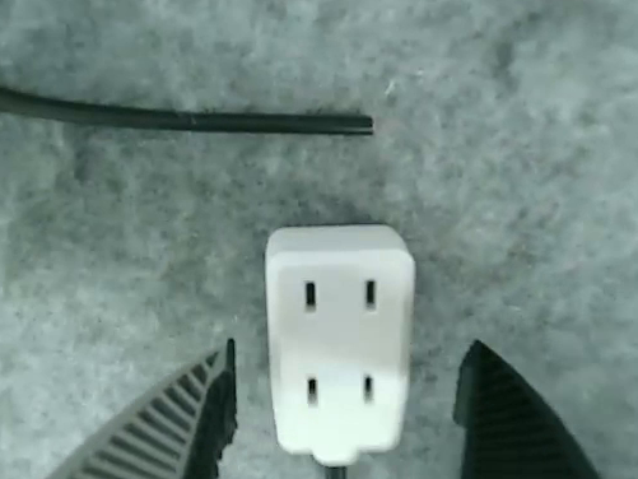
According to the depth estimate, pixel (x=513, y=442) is 94 mm from the camera.
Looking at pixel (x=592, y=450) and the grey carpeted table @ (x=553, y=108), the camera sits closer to the grey carpeted table @ (x=553, y=108).
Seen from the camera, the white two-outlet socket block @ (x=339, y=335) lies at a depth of 118 mm.
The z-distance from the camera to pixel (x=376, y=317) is 117 mm.
